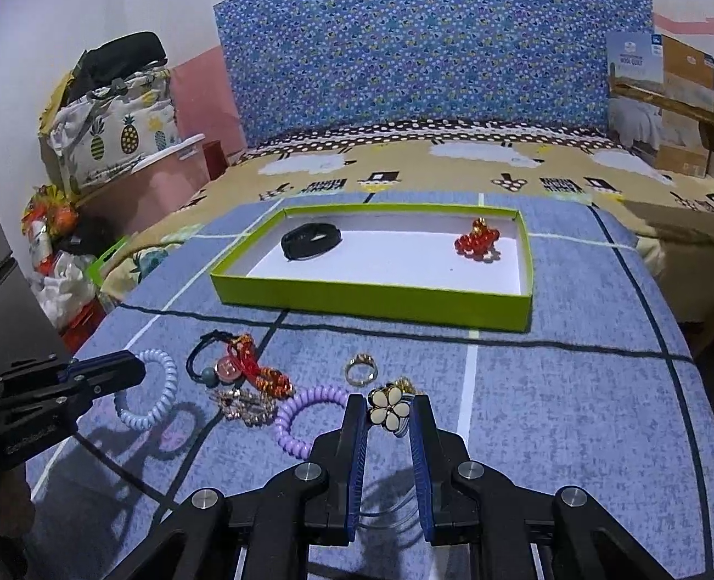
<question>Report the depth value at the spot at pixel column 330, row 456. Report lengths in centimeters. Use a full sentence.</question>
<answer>The depth of the spot at pixel column 330, row 456 is 8.0 centimeters.</answer>
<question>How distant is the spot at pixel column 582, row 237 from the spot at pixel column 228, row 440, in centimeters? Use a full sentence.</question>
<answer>The vector from the spot at pixel column 228, row 440 to the spot at pixel column 582, row 237 has a length of 38.5 centimeters.</answer>
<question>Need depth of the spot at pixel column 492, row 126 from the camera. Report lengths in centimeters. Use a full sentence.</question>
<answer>The depth of the spot at pixel column 492, row 126 is 117.4 centimeters.</answer>
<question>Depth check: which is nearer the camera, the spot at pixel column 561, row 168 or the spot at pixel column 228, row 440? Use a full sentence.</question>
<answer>In the depth comparison of the spot at pixel column 561, row 168 and the spot at pixel column 228, row 440, the closer one is the spot at pixel column 228, row 440.</answer>
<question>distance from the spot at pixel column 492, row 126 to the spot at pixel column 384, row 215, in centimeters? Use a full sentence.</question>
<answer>The actual distance between the spot at pixel column 492, row 126 and the spot at pixel column 384, row 215 is close to 111.4 centimeters.</answer>
